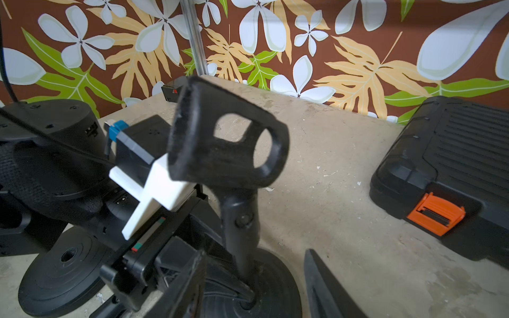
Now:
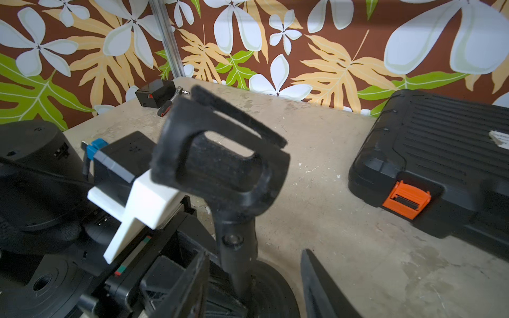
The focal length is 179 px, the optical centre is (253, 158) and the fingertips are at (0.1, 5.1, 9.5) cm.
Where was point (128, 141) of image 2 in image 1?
[148, 124]
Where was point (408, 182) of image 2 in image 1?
[439, 194]
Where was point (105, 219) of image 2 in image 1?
[123, 199]
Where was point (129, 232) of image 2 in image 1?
[146, 211]
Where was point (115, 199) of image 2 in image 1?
[134, 179]
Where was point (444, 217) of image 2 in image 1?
[480, 237]
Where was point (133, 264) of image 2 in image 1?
[149, 242]
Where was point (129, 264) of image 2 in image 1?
[145, 241]
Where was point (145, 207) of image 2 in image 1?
[162, 188]
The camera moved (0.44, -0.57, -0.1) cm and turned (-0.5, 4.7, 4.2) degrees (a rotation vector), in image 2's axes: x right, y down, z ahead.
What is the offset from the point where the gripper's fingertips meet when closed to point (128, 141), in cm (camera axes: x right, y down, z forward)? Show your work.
In image 1: (148, 124)
Lens distortion: small, but non-square pixels can throw off triangulation
Estimated depth ≈ 10.5 cm
Right of the camera = (x - centre x) · depth / focal length = (128 - 253) · 10.5 / 179 = -7.3 cm
Down from the camera = (y - centre y) · depth / focal length = (141 - 158) · 10.5 / 179 = -1.0 cm
From the fingertips = (right, down, depth) - fingertips = (-7.3, -1.0, 10.5) - (0.1, 5.1, 9.5) = (-7.4, -6.1, 1.0) cm
If I closed now, would that point be between the fingertips? no
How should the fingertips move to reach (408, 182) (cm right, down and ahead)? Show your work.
In image 1: (439, 194)
Lens distortion: small
Corrected for the turn = (439, 194) rotated by (0.5, -4.7, -4.2) degrees = (412, 178)
Disparity in x = 412 - 408 = 4 px, too small to triangulate
Estimated depth ≈ 22.5 cm
Right of the camera ≈ 19.6 cm
Down from the camera ≈ 2.8 cm
From the fingertips = (right, down, depth) - fingertips = (19.6, 2.8, 22.5) - (0.1, 5.1, 9.5) = (19.5, -2.3, 13.0) cm
If I closed now, would that point be between the fingertips? no
